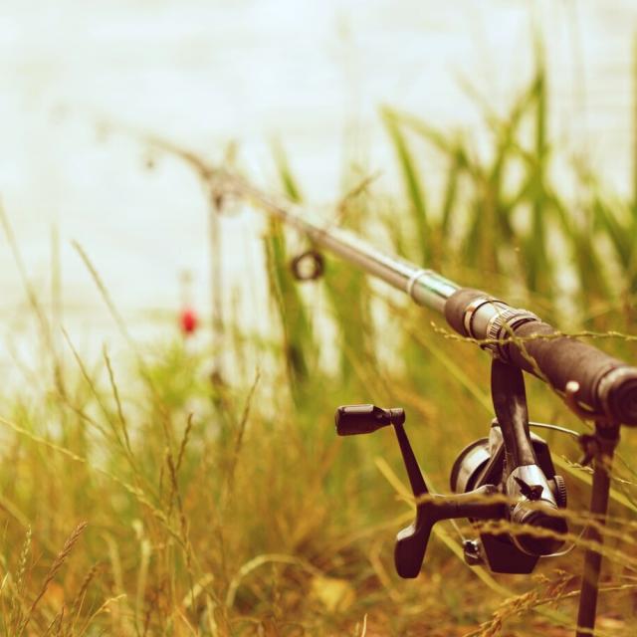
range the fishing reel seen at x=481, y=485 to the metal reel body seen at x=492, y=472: 10 mm
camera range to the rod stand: 765 mm
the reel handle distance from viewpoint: 858 mm
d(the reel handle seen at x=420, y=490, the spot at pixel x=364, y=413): 53 mm
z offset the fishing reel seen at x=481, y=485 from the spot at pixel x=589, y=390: 146 mm
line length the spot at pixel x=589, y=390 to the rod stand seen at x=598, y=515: 73 mm
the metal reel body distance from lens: 875 mm
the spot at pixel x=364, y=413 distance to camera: 863 mm
